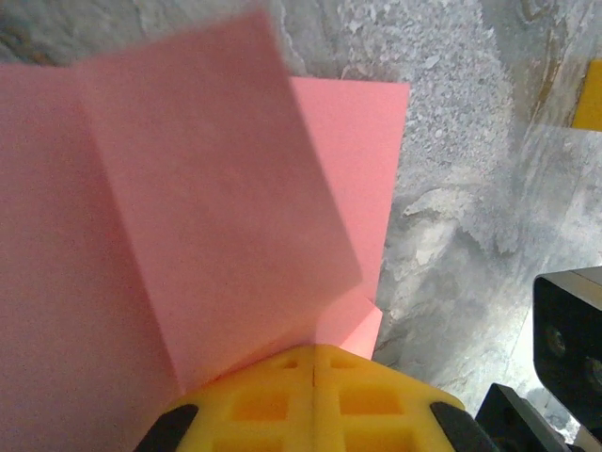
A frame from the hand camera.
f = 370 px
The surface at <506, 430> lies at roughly 5.6 inches from the camera.
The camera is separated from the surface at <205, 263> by 2.5 inches.
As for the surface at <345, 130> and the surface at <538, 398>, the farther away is the surface at <538, 398>.
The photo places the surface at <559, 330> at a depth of 4.6 inches.
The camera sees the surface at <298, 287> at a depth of 3.1 inches.
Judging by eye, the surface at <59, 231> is 1.9 inches from the camera.
